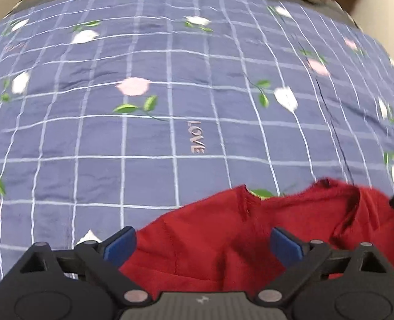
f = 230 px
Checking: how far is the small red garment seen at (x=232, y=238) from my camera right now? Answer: The estimated depth of the small red garment seen at (x=232, y=238) from the camera is 24.4 cm.
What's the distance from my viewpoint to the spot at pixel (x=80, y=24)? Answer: From where the picture was taken, the spot at pixel (x=80, y=24) is about 40.2 cm away.
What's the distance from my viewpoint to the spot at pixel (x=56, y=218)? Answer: The photo places the spot at pixel (x=56, y=218) at a depth of 25.0 cm.
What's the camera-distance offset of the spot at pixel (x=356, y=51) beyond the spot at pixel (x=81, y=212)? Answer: Relative to the spot at pixel (x=81, y=212), the spot at pixel (x=356, y=51) is further back by 23.9 cm.
